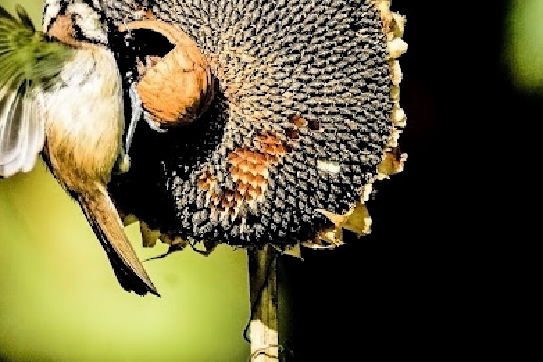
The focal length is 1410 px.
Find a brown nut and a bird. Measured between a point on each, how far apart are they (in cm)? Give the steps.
Brown nut: pixel (174, 78), depth: about 48.1 cm
Bird: pixel (15, 92), depth: about 43.6 cm
Gap across the image: about 4.9 cm
Depth gap = 48.1 - 43.6 = 4.5 cm
Straight-line distance = sqrt(gap across the image^2 + depth gap^2) = sqrt(4.9^2 + 4.5^2) = 6.7 cm
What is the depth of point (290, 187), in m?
0.50
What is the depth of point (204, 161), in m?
0.50
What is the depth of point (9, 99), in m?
0.43
